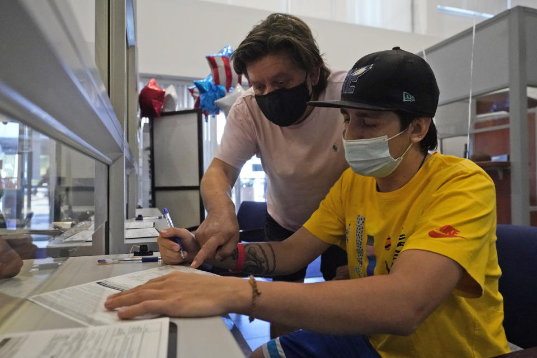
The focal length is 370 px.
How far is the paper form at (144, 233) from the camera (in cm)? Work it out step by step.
Edges: (125, 234), (158, 232)
True span ≈ 14.0 cm
Span in pixels = √((158 - 125)² + (234 - 232)²) = 33 px
Distance = focal length · true span / span in pixels = 370 · 14.0 / 33 = 157.0 cm
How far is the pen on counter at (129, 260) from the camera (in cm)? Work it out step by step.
Edges: (97, 261), (160, 258)
True span ≈ 15.5 cm
Span in pixels = √((160 - 97)² + (261 - 258)²) = 63 px
Distance = focal length · true span / span in pixels = 370 · 15.5 / 63 = 91.0 cm
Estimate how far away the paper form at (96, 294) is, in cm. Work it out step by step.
Edges: (48, 309), (207, 273)
True span ≈ 25.9 cm
Span in pixels = √((207 - 48)² + (309 - 273)²) = 163 px
Distance = focal length · true span / span in pixels = 370 · 25.9 / 163 = 58.8 cm
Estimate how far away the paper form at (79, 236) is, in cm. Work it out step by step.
Edges: (65, 239), (92, 239)
True span ≈ 7.9 cm
Span in pixels = 92 - 65 = 27 px
Distance = focal length · true span / span in pixels = 370 · 7.9 / 27 = 108.3 cm
